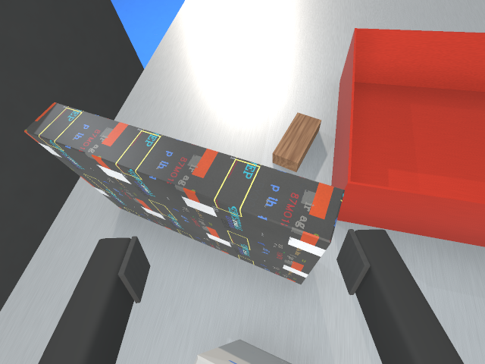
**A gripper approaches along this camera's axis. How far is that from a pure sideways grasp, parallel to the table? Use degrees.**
approx. 59°

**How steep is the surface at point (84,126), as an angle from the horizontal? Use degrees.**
approx. 0°

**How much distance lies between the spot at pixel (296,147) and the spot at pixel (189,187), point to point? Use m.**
approx. 0.174 m

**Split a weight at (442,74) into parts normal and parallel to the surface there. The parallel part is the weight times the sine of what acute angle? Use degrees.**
approx. 90°

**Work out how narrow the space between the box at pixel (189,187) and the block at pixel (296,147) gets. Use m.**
approx. 0.083 m

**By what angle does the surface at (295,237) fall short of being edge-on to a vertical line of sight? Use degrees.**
approx. 0°

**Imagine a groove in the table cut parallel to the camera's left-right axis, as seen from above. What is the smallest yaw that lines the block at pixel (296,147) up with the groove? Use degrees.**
approx. 60°

